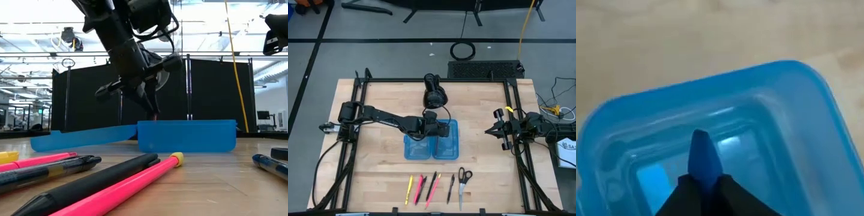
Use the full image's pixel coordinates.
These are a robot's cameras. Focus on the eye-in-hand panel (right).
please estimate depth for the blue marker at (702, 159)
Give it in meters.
Estimated at 0.097 m.

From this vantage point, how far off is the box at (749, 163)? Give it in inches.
7.6 in or so.

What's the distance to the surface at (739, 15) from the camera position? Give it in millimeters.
228 mm.

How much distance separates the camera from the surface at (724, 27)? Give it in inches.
Approximately 8.6 in.

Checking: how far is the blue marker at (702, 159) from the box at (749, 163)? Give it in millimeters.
roughly 99 mm

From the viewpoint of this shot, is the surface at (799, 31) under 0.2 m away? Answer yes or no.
no

